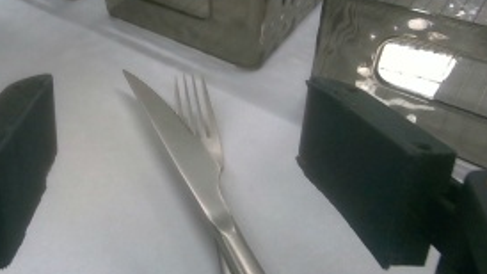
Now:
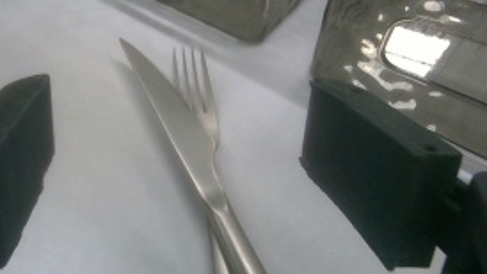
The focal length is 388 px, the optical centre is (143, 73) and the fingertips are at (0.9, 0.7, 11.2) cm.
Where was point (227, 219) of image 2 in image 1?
[234, 240]
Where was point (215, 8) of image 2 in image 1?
[213, 37]
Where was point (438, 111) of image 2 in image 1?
[436, 125]
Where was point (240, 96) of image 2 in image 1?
[242, 120]
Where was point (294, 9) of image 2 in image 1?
[289, 34]
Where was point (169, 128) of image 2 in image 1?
[174, 154]
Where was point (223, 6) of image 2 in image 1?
[220, 35]
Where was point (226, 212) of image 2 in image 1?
[234, 233]
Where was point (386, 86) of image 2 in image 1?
[383, 103]
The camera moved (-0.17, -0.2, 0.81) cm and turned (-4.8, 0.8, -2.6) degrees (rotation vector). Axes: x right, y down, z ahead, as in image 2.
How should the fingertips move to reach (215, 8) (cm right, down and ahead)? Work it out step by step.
Same point in image 1: (213, 37)
Lens distortion: small
Without the rotation = (213, 37) rotated by (4.8, -0.8, 2.6) degrees = (210, 7)
Shift in x = 210 - 215 = -5 px, too small to triangulate
Depth ≈ 26.0 cm
Right of the camera = (x - centre x) × depth / focal length = (215 - 143) × 26.0 / 388 = 4.8 cm
Down from the camera = (y - centre y) × depth / focal length = (8 - 73) × 26.0 / 388 = -4.4 cm
Offset = (right, down, depth) - fingertips = (4.8, -4.4, 26.0) - (0.9, 0.7, 11.2) = (3.9, -5.1, 14.8) cm
Between the fingers? no
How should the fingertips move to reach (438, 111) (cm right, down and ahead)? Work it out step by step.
Same point in image 1: (436, 125)
Lens distortion: small
Without the rotation = (436, 125) rotated by (4.8, -0.8, 2.6) degrees = (423, 105)
Shift in x = 423 - 438 = -15 px
Pixels from centre = 423 - 143 = 280 px
Depth = (focal length × move right - pixels from centre × move ahead) / shift = (388 × (-0.17) - 280 × 0.81) / (-15) = (-65.96 - 226.8) / (-15) = -292.76 / (-15) = 19.5 cm
Right of the camera ≈ 15.0 cm
Down from the camera ≈ 1.9 cm
Offset = (right, down, depth) - fingertips = (15.0, 1.9, 19.5) - (0.9, 0.7, 11.2) = (14.1, 1.2, 8.3) cm
Between the fingers? no
